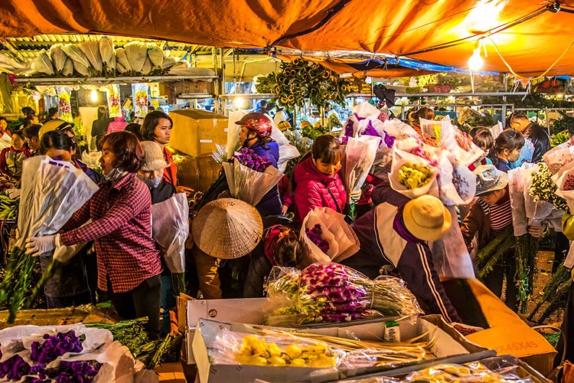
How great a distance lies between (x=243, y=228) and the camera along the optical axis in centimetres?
304

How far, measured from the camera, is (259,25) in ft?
9.48

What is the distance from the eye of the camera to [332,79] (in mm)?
5004

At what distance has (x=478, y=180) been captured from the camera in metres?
2.57

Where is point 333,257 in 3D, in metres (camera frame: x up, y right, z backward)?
(-0.38, 0.27, -2.77)

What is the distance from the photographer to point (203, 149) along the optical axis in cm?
465

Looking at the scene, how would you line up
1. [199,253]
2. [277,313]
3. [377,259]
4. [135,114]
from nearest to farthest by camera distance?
[277,313] → [377,259] → [199,253] → [135,114]

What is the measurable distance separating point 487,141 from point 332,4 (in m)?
2.54

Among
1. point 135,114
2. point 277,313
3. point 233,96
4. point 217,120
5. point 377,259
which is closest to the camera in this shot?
point 277,313

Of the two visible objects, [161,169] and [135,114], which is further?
[135,114]

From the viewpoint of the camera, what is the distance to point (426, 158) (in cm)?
222

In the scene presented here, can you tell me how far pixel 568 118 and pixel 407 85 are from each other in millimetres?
2879

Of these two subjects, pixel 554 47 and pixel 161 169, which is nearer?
pixel 161 169

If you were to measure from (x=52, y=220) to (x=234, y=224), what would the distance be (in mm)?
1031

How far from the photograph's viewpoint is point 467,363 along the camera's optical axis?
172cm

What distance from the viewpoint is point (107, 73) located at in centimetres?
607

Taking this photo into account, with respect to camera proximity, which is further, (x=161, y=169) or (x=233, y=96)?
(x=233, y=96)

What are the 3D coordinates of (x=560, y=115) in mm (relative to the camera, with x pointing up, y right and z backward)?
(1364, 4934, -8680)

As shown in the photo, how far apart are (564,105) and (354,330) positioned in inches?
317

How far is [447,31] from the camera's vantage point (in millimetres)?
3592

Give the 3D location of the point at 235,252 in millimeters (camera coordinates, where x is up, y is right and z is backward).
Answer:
(-381, -323, -3031)

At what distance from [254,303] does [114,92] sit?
774 cm

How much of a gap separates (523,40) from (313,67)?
1.97m
